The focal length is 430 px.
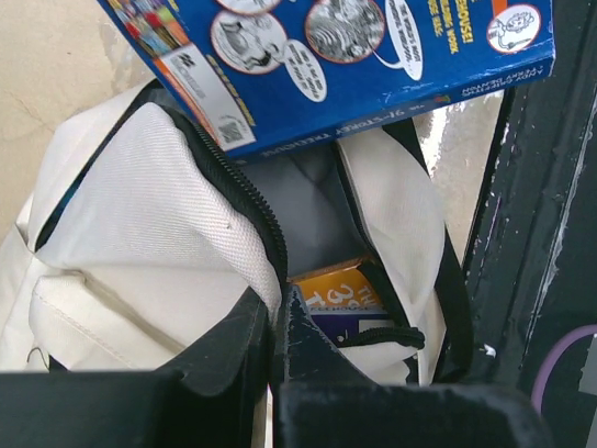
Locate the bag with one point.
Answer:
[161,204]

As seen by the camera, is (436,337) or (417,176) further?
(436,337)

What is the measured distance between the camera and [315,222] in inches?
13.16

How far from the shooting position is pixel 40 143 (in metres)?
0.36

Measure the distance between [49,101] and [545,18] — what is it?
1.202 feet

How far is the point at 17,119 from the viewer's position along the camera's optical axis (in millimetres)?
364

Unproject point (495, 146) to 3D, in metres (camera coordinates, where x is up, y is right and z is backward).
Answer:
(0.062, 0.159, -0.341)

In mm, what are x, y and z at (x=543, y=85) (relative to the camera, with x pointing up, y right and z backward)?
(110, 194, -333)

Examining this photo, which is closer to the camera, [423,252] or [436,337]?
[423,252]

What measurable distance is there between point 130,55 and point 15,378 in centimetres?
37.5

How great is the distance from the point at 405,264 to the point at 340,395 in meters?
0.24

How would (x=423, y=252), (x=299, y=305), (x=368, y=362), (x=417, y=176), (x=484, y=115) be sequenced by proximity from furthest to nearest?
(x=484, y=115), (x=417, y=176), (x=423, y=252), (x=368, y=362), (x=299, y=305)

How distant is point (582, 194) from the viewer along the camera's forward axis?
334mm

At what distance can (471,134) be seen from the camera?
34.2 centimetres

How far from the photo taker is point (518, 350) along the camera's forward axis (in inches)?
13.63

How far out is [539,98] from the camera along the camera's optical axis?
334 mm

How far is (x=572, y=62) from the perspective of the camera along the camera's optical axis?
329 millimetres

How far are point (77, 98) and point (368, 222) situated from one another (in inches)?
10.60
